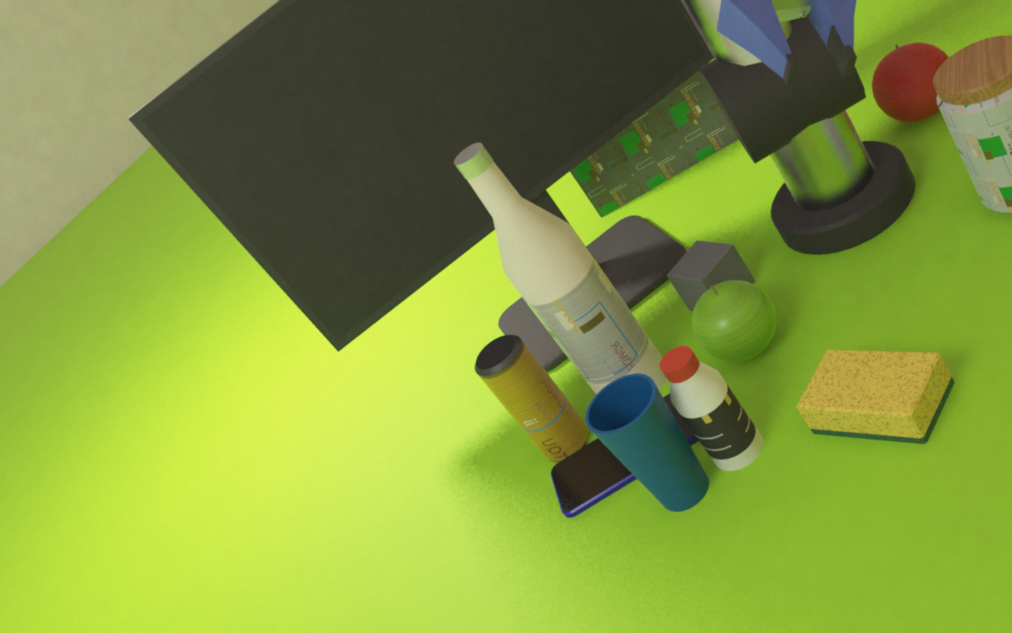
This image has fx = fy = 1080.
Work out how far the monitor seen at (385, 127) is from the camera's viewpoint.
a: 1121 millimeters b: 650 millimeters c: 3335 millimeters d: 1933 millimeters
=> a
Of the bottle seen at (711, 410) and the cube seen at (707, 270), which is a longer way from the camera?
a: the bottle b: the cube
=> b
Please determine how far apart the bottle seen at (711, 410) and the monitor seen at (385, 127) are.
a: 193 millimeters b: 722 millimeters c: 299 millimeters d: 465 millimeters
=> d
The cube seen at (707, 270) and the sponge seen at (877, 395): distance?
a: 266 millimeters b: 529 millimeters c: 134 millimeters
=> a
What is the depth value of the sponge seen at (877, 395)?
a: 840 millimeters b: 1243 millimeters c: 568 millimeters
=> a
